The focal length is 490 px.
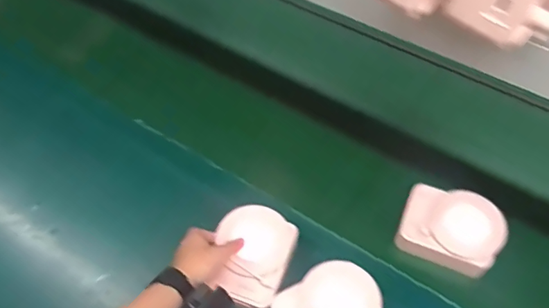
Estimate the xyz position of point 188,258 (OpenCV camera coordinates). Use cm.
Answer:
(-10.4, 12.6, 58.4)

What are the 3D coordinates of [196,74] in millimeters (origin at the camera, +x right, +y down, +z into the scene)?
(-136, -139, 856)

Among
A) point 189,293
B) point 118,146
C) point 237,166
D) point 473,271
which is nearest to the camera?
point 189,293

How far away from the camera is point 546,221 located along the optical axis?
820mm

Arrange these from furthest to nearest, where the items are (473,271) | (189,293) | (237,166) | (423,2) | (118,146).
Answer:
(237,166)
(118,146)
(473,271)
(189,293)
(423,2)

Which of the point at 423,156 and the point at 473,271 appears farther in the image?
the point at 423,156

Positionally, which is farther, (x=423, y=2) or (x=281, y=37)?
(x=281, y=37)

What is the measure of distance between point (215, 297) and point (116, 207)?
1.226 ft

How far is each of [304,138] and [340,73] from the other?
14.2cm

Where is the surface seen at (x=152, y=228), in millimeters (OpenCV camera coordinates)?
(-220, 134, 876)

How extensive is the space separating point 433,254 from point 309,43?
44.3cm

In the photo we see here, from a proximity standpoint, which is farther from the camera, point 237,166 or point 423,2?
point 237,166

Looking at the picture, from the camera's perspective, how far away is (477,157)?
2.995 feet

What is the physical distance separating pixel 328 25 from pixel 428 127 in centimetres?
26.9

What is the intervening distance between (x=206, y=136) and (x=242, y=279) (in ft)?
1.10

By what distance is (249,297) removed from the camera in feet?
2.09

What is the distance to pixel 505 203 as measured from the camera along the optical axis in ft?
2.83

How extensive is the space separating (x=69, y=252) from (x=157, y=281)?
0.33 meters

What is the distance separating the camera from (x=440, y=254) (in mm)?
683

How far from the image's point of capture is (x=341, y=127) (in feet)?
3.15

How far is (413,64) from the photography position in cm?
92.1

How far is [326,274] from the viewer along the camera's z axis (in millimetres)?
647

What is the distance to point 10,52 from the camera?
3.895 ft
